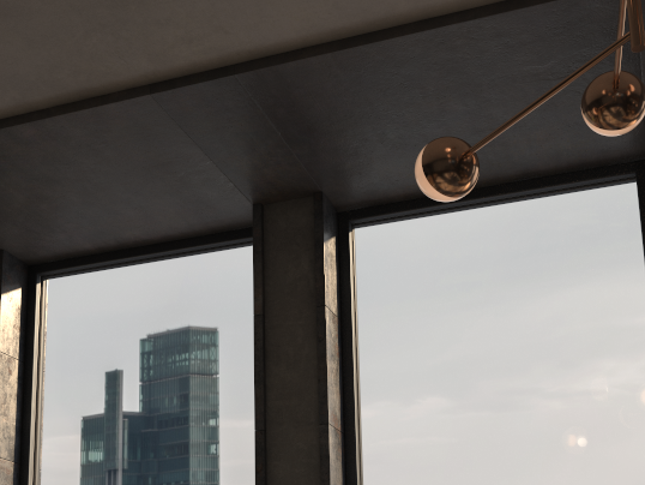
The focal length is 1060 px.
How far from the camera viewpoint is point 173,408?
18.5 feet

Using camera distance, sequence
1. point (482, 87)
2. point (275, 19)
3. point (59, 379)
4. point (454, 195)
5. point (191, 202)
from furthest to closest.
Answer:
point (59, 379)
point (191, 202)
point (482, 87)
point (275, 19)
point (454, 195)

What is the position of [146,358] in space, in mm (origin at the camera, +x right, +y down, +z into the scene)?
(-971, 632, 5795)

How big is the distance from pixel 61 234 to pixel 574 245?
2.71 meters

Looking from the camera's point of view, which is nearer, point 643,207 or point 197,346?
point 643,207

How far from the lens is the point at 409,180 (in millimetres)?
5405

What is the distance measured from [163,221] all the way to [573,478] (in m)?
2.50

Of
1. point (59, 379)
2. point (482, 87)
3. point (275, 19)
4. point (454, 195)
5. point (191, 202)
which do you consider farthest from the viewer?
point (59, 379)

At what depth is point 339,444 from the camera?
16.8ft

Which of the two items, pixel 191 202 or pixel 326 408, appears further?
pixel 191 202

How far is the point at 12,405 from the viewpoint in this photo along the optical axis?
5798 millimetres

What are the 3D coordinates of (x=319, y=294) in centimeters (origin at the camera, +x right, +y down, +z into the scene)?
(-2, 26, 527)

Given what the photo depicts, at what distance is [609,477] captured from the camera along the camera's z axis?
482 centimetres

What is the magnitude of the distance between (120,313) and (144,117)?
62.6 inches

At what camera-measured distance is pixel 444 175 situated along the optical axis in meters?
3.20

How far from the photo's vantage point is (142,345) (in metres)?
5.83

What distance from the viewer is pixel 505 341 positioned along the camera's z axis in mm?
5205

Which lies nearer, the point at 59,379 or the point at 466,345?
the point at 466,345

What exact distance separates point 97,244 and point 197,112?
1.57 metres

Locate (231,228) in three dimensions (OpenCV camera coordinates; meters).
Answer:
(-0.50, -0.07, 5.86)

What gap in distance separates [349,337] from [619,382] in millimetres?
1319

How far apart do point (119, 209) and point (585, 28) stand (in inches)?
98.5

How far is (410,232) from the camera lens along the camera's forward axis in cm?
557
